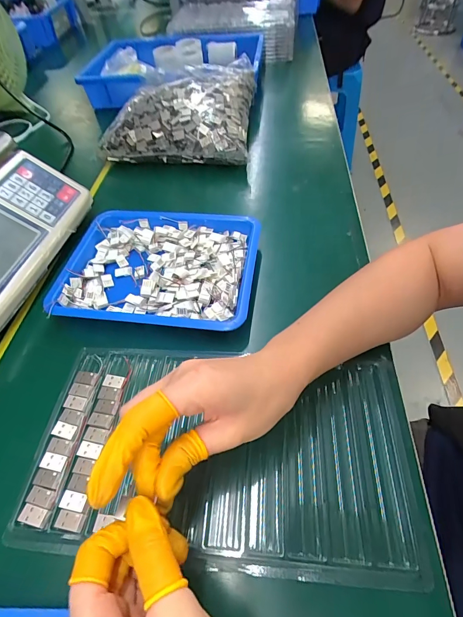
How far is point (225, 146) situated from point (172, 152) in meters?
0.084

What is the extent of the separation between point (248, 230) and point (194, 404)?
0.921 feet

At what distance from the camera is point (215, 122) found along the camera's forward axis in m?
0.500

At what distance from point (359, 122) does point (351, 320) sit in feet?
7.309

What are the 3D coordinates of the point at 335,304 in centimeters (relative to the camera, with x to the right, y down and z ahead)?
(9.1, -0.4, 29.1)

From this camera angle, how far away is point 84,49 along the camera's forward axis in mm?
1171

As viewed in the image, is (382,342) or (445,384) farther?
(445,384)

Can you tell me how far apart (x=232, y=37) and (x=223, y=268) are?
1.982 feet

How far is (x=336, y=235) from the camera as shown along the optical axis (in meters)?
0.425

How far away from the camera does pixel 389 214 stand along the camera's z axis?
166.0cm

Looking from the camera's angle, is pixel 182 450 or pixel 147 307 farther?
pixel 147 307

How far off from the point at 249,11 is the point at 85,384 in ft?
2.791

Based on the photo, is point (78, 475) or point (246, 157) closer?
point (78, 475)

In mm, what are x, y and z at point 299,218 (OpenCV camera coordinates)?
(89, -118, 443)

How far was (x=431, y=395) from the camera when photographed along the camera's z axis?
108.8cm

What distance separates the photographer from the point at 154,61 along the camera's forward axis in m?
0.717

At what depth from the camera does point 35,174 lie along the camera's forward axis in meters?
0.421

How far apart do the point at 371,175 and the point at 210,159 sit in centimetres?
161.8

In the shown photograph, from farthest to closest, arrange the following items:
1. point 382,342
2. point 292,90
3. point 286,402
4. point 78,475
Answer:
point 292,90 > point 382,342 > point 78,475 > point 286,402

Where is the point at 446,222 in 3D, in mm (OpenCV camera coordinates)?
(1539, -611, 2396)

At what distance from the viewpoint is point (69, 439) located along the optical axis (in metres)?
0.280

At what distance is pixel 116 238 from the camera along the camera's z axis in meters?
0.424

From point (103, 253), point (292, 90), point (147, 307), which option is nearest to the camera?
point (147, 307)
